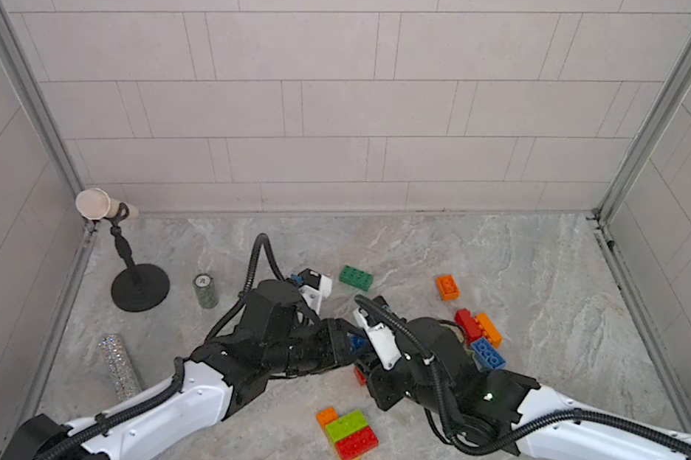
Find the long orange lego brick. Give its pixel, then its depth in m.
(490, 328), 1.004 m
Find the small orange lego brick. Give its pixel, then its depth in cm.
(449, 291), 106.4 cm
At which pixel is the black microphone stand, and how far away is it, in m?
(140, 287), 1.066 m
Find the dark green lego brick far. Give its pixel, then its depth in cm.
(355, 276), 108.7 cm
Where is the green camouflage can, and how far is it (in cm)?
(204, 283), 100.7 cm
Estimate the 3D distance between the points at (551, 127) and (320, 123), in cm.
46.0
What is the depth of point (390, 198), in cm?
122.2
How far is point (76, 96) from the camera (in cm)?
102.3
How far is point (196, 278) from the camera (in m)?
1.01
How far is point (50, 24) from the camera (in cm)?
91.1
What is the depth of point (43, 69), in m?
0.97
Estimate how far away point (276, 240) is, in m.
1.16
